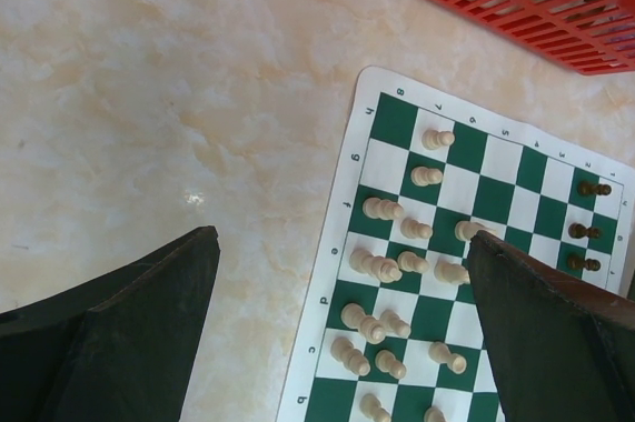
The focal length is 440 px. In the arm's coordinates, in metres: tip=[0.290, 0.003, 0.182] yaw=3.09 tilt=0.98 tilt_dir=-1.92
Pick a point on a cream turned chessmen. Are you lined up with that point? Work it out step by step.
Cream turned chessmen: at (345, 352)
Spot straight below the gripper: (247, 223)
Error right in the picture ≈ 0.069 m
Error up in the picture ≈ -0.095 m
Picture right, in the arm's axes = (cos(yaw), sin(yaw)) = (cos(3.09), sin(3.09)) = (-0.999, 0.052)
Picture up, in the arm's axes = (-sin(yaw), cos(yaw)) = (-0.052, -0.999)
Move = error right × picture right + error up × picture up = 0.069 × (-0.999, 0.052) + (-0.095) × (-0.052, -0.999) = (-0.064, 0.098) m
Target = tip + move = (0.290, 0.003) + (-0.064, 0.098) = (0.226, 0.101) m
Distance to move = √((-0.064)² + 0.098²) = 0.117 m
Lined up (within 0.02 m)? 0.117 ≥ 0.02, so no
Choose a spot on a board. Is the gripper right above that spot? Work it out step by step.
Board: at (513, 177)
Spot straight below the gripper: (247, 223)
Error right in the picture ≈ 0.238 m
Error up in the picture ≈ 0.037 m
Picture right, in the arm's axes = (cos(yaw), sin(yaw)) = (cos(3.09), sin(3.09)) = (-0.999, 0.052)
Picture up, in the arm's axes = (-sin(yaw), cos(yaw)) = (-0.052, -0.999)
Move = error right × picture right + error up × picture up = 0.238 × (-0.999, 0.052) + 0.037 × (-0.052, -0.999) = (-0.240, -0.025) m
Target = tip + move = (0.290, 0.003) + (-0.240, -0.025) = (0.050, -0.022) m
Distance to move = √((-0.240)² + (-0.025)²) = 0.241 m
Lined up (within 0.02 m)? 0.241 ≥ 0.02, so no
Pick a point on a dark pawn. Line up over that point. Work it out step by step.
Dark pawn: at (577, 230)
Spot straight below the gripper: (247, 223)
Error right in the picture ≈ 0.316 m
Error up in the picture ≈ -0.013 m
Picture right, in the arm's axes = (cos(yaw), sin(yaw)) = (cos(3.09), sin(3.09)) = (-0.999, 0.052)
Picture up, in the arm's axes = (-sin(yaw), cos(yaw)) = (-0.052, -0.999)
Move = error right × picture right + error up × picture up = 0.316 × (-0.999, 0.052) + (-0.013) × (-0.052, -0.999) = (-0.315, 0.029) m
Target = tip + move = (0.290, 0.003) + (-0.315, 0.029) = (-0.025, 0.032) m
Distance to move = √((-0.315)² + 0.029²) = 0.316 m
Lined up before the move (within 0.02 m)? 0.316 ≥ 0.02, so no
